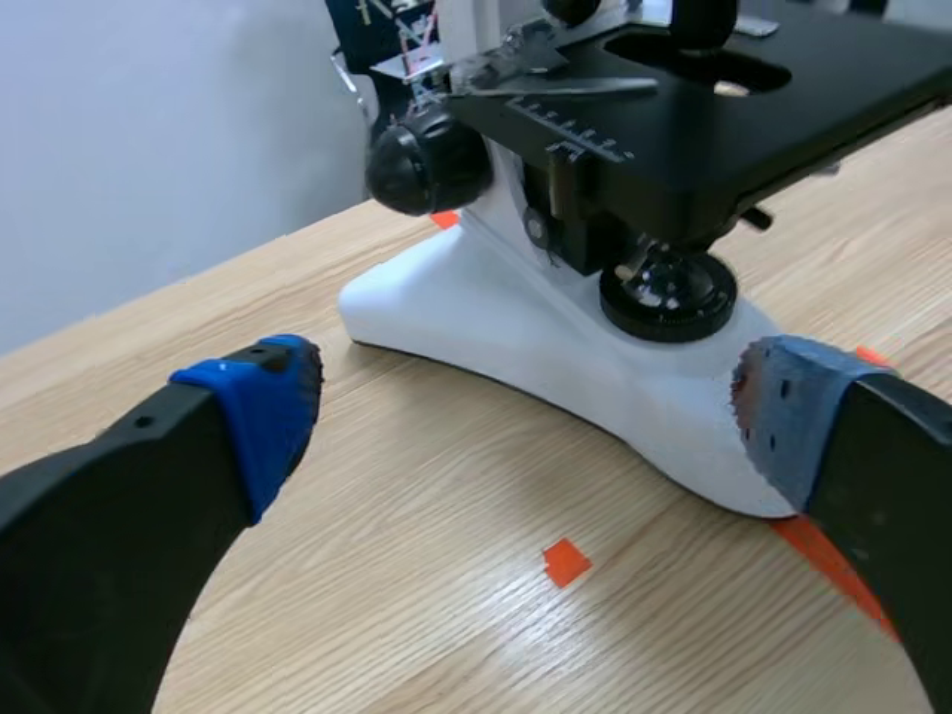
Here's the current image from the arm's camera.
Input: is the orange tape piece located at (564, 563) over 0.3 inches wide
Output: yes
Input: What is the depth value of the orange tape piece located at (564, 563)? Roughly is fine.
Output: approximately 11 inches
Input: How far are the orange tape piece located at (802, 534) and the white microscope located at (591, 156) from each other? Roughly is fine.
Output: approximately 8 inches
